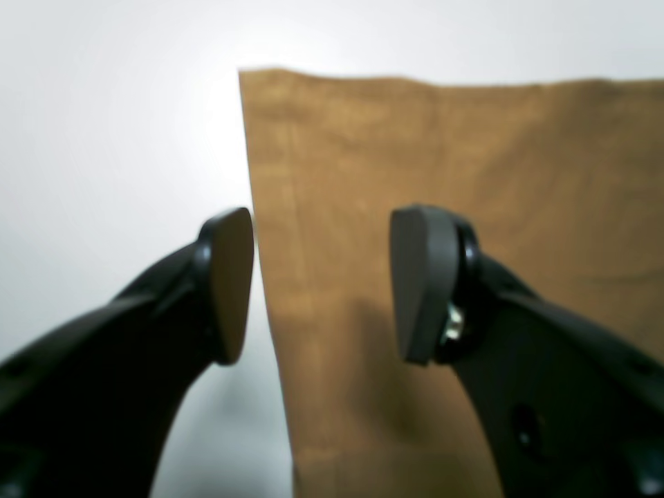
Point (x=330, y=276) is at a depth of 17.9 centimetres.
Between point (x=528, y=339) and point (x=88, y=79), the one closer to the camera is point (x=528, y=339).
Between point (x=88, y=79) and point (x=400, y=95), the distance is 15.3 centimetres.
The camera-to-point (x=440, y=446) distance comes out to 18.4 centimetres.
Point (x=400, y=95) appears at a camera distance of 18.9 centimetres.
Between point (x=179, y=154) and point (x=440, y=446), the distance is 19.3 centimetres.
